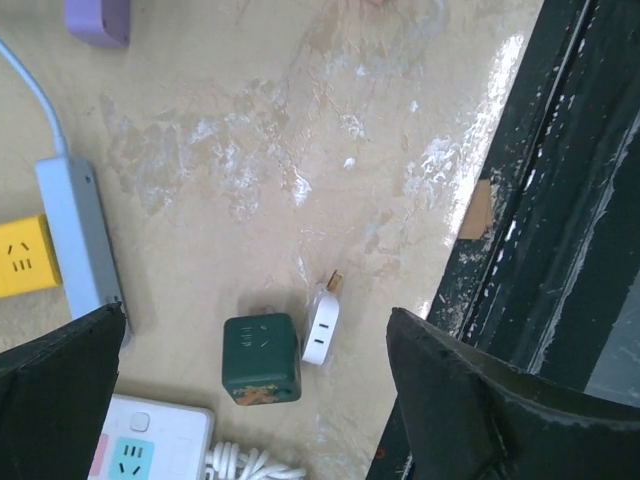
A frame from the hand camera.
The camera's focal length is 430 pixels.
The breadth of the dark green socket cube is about 5.8 cm.
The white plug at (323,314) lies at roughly 32.1 cm from the camera.
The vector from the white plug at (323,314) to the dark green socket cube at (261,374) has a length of 6.4 cm.
